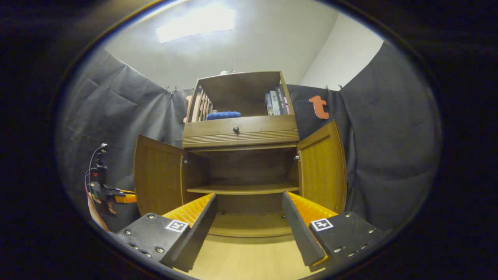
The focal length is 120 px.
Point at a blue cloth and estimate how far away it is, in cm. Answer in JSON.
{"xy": [223, 115], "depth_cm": 61.9}
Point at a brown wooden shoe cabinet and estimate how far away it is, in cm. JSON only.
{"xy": [241, 132], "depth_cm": 55.7}
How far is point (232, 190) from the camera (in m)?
0.56
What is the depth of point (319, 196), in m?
0.33
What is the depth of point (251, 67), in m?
1.94
